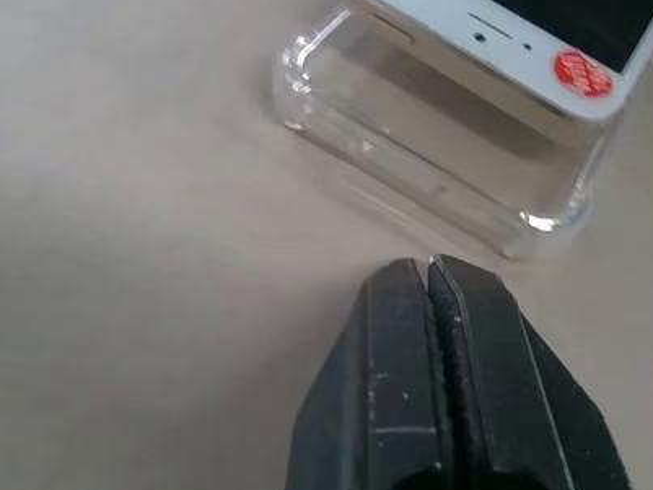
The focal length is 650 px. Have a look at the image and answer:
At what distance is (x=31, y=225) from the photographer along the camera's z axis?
0.097 meters

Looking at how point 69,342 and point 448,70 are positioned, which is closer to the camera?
point 69,342

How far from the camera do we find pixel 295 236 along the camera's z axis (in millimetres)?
102

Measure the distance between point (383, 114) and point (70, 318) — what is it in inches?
2.43

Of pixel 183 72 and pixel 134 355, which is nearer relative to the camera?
pixel 134 355

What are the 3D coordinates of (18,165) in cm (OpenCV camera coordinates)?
(-4.7, -1.2, 10.1)

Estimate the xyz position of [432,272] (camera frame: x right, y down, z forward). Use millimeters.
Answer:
(17, 4, 101)

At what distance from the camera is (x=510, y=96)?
0.109 metres

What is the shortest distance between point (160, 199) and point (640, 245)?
7.9cm

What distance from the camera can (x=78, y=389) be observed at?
0.280ft

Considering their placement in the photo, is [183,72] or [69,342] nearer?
[69,342]

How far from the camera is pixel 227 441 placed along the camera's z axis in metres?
0.082

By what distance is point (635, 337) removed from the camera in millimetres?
96

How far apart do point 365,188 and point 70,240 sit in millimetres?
47

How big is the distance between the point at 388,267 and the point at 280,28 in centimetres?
5.3

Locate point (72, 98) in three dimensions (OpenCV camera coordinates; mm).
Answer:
(-42, -24, 108)

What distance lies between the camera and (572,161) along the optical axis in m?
0.114

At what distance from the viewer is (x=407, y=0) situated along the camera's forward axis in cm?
11.3

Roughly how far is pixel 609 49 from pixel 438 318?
0.064 m

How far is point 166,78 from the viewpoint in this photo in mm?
113
